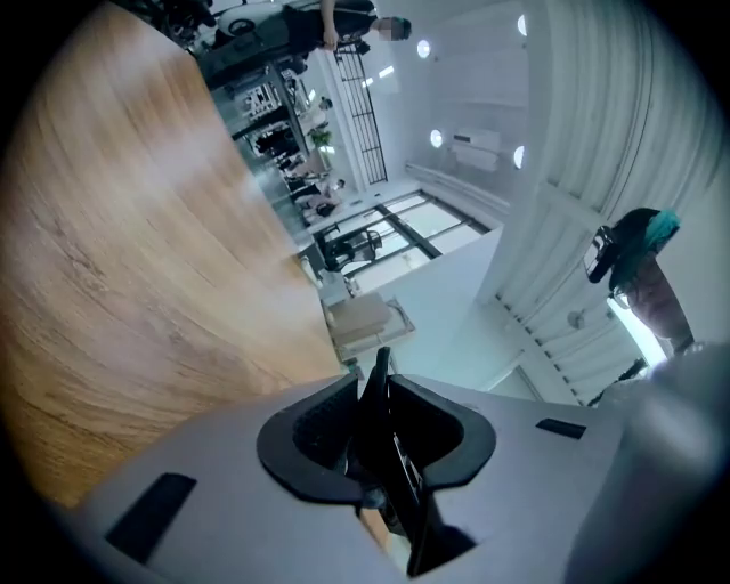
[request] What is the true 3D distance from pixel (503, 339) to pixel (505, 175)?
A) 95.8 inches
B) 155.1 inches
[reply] B) 155.1 inches
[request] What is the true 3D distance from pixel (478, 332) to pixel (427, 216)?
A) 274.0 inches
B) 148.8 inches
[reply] B) 148.8 inches
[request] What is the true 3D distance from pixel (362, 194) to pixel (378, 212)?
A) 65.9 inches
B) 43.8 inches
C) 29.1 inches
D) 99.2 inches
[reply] B) 43.8 inches
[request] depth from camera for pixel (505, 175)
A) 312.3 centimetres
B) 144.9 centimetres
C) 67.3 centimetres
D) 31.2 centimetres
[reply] A) 312.3 centimetres
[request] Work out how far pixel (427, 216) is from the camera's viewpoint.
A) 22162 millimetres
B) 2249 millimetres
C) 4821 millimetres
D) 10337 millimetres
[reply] C) 4821 millimetres
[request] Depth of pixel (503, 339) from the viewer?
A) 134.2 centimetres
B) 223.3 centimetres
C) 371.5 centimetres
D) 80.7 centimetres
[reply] B) 223.3 centimetres
